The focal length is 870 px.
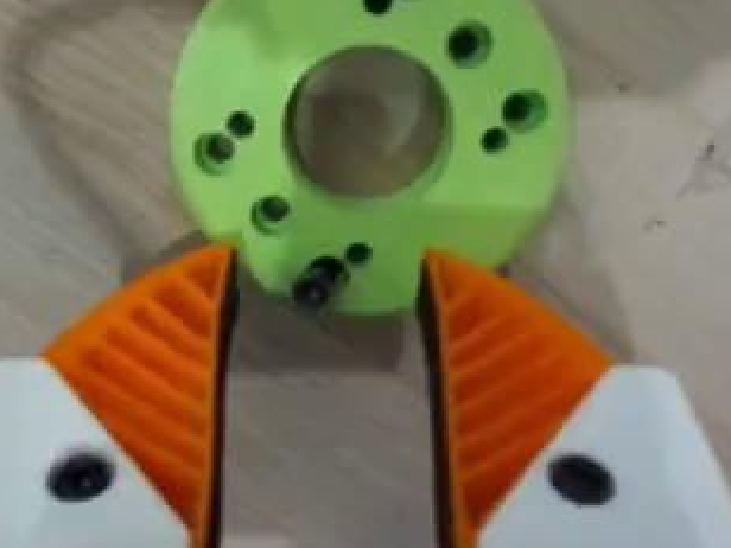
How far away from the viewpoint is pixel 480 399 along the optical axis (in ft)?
0.54

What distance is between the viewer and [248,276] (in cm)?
21.7

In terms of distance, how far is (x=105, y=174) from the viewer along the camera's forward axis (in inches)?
8.35

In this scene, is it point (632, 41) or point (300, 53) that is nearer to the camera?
point (300, 53)

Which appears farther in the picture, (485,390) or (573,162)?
(573,162)

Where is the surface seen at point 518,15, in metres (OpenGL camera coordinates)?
(0.032, 0.055, -0.187)

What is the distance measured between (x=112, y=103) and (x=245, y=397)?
82 mm

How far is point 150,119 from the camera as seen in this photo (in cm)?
20.9

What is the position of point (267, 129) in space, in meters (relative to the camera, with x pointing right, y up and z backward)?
(-0.022, 0.032, -0.191)

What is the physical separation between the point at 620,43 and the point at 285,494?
14.3 cm

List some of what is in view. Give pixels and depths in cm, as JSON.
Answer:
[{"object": "small dark screw", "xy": [314, 285], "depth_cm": 20.9}]

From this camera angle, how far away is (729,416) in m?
0.24

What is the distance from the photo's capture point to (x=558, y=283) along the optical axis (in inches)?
8.83

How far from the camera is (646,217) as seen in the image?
221 millimetres

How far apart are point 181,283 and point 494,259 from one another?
73 millimetres

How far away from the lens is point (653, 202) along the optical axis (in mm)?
220

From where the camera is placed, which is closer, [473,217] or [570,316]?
[473,217]
